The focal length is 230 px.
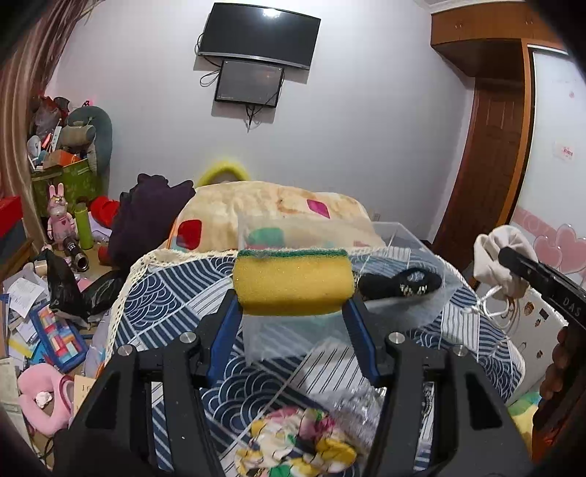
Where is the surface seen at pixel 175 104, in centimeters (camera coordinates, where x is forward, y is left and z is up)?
(112.2, 76.2, 86.0)

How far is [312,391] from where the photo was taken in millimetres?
172

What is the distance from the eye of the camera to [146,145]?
1191mm

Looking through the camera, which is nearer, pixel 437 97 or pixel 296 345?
pixel 296 345

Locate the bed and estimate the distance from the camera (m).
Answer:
(176, 294), 0.248 m

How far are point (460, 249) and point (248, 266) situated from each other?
7.939ft

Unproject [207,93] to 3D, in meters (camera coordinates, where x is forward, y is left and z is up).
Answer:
(1.151, 0.548, 0.920)

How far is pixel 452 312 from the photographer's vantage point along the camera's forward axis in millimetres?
262

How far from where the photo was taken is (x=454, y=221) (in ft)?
6.290

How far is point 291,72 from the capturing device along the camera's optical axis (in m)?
1.199

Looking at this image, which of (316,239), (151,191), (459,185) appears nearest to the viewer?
(316,239)

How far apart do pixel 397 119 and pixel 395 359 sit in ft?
6.381

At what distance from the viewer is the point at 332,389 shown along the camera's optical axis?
6.89 inches

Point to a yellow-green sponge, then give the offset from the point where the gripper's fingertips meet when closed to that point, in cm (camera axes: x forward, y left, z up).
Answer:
(293,283), offset (-2.0, 0.0, 1.2)

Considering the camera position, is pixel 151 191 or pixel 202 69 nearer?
pixel 151 191

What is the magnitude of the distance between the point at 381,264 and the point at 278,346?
248 millimetres

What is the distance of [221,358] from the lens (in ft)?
0.241

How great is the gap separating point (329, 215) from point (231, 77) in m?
1.058

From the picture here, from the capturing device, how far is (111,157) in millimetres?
1132

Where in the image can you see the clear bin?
[399,235]
